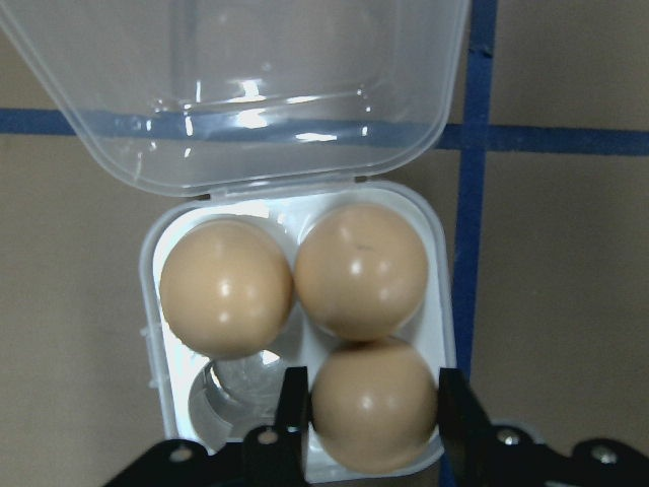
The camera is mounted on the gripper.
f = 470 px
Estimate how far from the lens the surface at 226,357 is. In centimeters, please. The surface at 226,357 sits about 14.0 cm away.
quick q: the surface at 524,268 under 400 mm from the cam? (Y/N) Y
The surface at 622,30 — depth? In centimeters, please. 18.0 cm.
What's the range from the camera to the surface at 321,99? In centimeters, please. 18.1 cm from the camera.
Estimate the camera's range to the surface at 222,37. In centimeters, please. Its depth is about 17.9 cm.
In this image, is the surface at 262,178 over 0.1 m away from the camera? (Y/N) Y
